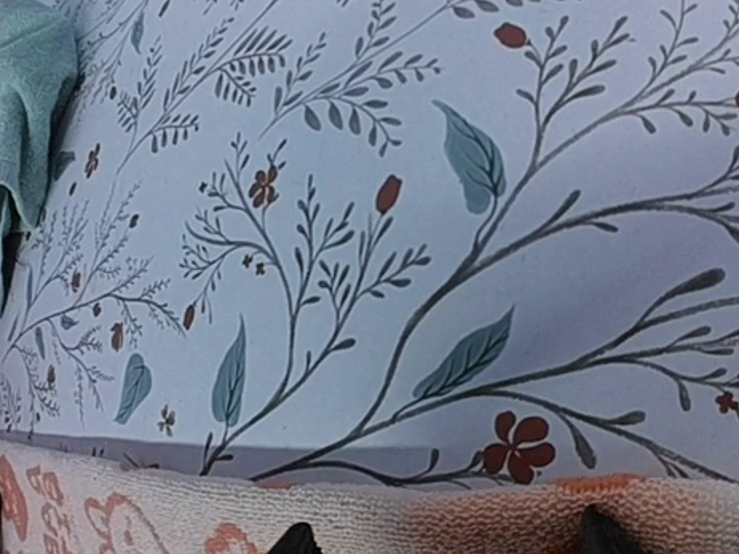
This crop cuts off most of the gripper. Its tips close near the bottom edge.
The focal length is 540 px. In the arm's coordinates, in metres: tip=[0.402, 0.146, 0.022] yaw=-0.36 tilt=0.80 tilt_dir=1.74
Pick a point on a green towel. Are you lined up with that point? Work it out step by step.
Green towel: pixel (11, 83)
Going straight down, the gripper lands at: (469, 536)
Offset right in the picture ≈ -0.262 m
Offset up in the picture ≈ 0.192 m
Picture right, in the arm's axes = (cos(yaw), sin(yaw)) = (cos(-0.36), sin(-0.36)) = (0.936, -0.352)
Picture up, in the arm's axes = (-sin(yaw), cos(yaw)) = (0.352, 0.936)
Move = offset right × picture right + offset up × picture up = -0.262 × (0.936, -0.352) + 0.192 × (0.352, 0.936) = (-0.178, 0.272) m
Goal = tip + move = (0.402, 0.146) + (-0.178, 0.272) = (0.224, 0.418) m
Length of the move = √((-0.178)² + 0.272²) = 0.325 m
Lined up (within 0.02 m)? 0.325 ≥ 0.02, so no
